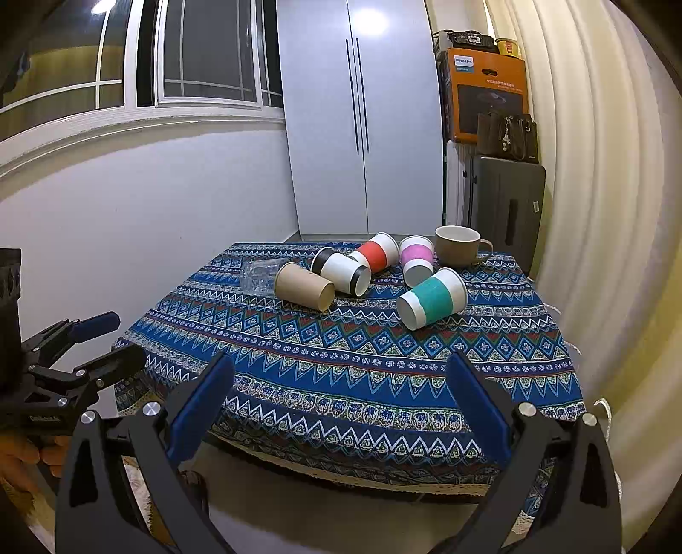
What's the grasp width for the teal-banded cup at column 432, row 298?

I'd estimate 2.4 inches.

How much distance separates the camera from the brown paper cup at column 304, row 286?

Estimated at 16.2 inches.

Need to know the nearer one: the blue patterned cloth at column 362, row 367 or the black-and-white cup at column 342, row 271.

That's the blue patterned cloth.

